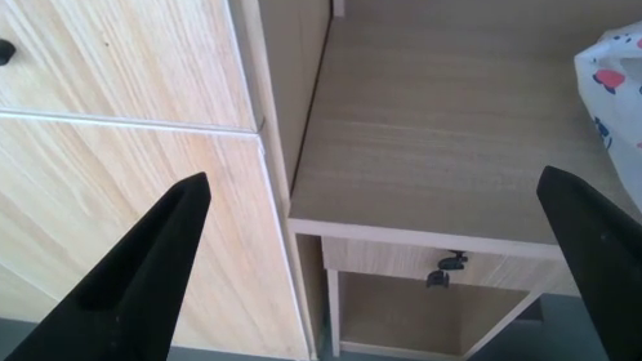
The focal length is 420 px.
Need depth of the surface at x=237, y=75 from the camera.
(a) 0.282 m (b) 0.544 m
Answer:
a
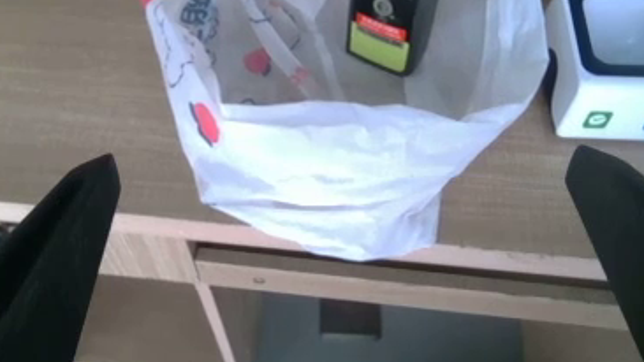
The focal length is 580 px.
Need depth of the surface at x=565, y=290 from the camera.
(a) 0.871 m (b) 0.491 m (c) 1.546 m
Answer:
b
